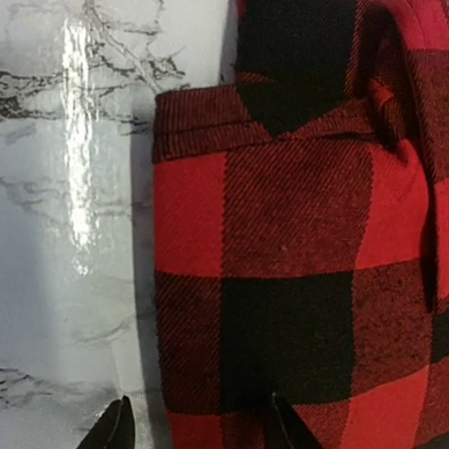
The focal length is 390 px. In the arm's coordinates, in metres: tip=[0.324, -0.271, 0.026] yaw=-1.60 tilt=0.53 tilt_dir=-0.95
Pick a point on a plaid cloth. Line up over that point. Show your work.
Plaid cloth: at (356, 251)
Spot straight below the gripper: (199, 417)
Gap right in the image: about 0.041 m
Gap up in the image: about 0.042 m
Image right, in the arm's axes = (cos(yaw), sin(yaw)) = (cos(-1.60), sin(-1.60)) = (-0.029, -1.000)
Image up, in the arm's axes = (-sin(yaw), cos(yaw)) = (1.000, -0.029)
Move = gap right * image right + gap up * image up = 0.041 * (-0.029, -1.000) + 0.042 * (1.000, -0.029) = (0.041, -0.042) m
Goal = tip + move = (0.324, -0.271) + (0.041, -0.042) = (0.365, -0.313) m
Distance to move = sqrt(0.041^2 + (-0.042)^2) = 0.059 m
Lined up to begin with (within 0.02 m)? 0.059 >= 0.02, so no
